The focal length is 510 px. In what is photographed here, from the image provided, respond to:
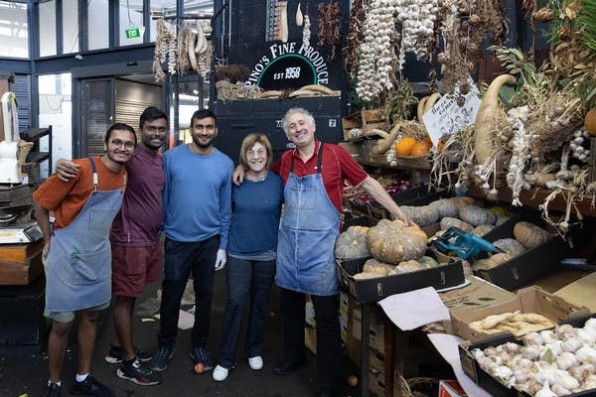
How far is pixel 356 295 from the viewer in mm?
2750

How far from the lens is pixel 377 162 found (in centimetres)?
513

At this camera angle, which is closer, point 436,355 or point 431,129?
point 436,355

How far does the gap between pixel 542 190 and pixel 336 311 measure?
143 cm

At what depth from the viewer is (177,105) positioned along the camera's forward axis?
30.7 feet

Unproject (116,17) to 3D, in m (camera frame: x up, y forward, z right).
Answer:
(4.19, 11.88, -4.19)

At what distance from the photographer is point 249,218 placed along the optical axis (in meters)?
3.51

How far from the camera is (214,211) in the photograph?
142 inches

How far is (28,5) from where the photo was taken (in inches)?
541

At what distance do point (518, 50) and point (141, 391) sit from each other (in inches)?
133

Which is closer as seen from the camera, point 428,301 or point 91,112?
point 428,301

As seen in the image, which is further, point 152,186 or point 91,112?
point 91,112

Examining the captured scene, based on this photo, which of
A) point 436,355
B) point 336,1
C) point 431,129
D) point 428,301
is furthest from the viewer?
point 336,1

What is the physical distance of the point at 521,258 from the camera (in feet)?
9.84

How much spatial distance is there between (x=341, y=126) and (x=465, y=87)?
9.00 ft

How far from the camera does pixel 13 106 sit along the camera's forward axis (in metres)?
4.82

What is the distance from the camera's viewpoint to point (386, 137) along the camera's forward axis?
4.89 m

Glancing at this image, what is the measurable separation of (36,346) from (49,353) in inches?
40.2

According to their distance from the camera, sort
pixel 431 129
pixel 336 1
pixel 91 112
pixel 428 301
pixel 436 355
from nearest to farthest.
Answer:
pixel 428 301 → pixel 436 355 → pixel 431 129 → pixel 336 1 → pixel 91 112

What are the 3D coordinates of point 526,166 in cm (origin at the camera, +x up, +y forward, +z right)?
(18, 294, 131)

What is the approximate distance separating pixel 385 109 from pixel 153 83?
9.60 meters

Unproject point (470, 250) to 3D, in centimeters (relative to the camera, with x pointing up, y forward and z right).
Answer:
(-32, 319, 107)

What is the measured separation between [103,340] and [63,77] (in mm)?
10766
